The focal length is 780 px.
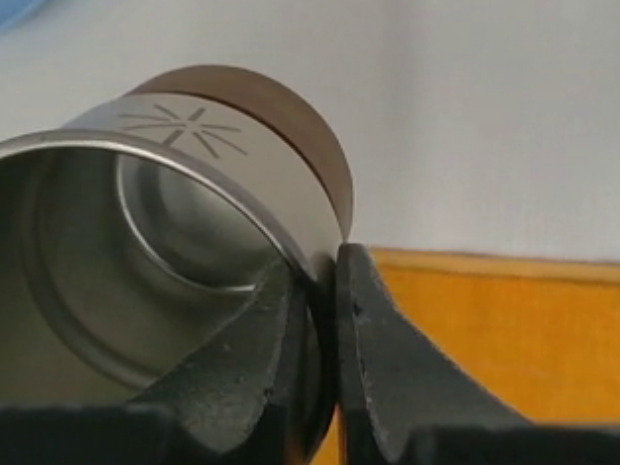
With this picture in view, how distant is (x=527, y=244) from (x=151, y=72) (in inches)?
8.61

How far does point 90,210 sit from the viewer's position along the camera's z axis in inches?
6.90

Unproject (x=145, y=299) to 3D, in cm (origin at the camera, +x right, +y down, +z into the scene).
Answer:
(-3.7, 1.5, 18.0)

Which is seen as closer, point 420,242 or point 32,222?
point 32,222

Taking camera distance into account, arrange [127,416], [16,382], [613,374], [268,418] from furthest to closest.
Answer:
[613,374] > [16,382] > [268,418] > [127,416]

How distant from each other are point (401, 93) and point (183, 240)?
223 mm

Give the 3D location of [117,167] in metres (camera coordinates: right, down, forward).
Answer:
(-0.044, -0.015, 0.179)

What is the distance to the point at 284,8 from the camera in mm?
397

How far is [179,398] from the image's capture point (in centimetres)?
8.1

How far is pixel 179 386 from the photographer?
8.5cm

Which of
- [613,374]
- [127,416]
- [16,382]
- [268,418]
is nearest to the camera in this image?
[127,416]

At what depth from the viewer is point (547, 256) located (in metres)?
0.37

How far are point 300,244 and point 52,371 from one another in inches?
2.63

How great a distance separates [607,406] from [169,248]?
0.26 meters

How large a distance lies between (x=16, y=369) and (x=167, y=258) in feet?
0.14

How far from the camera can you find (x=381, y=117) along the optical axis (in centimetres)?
38.6

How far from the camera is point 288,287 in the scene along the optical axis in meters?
0.12

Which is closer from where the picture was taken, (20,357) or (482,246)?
(20,357)

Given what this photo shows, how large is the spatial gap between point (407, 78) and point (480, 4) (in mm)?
50

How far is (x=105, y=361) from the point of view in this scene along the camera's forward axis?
0.560 feet

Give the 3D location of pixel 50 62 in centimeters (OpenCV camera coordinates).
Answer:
(-14.7, -9.7, 44.0)

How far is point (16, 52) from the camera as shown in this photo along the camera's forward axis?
1.463ft

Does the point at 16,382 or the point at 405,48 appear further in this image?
the point at 405,48
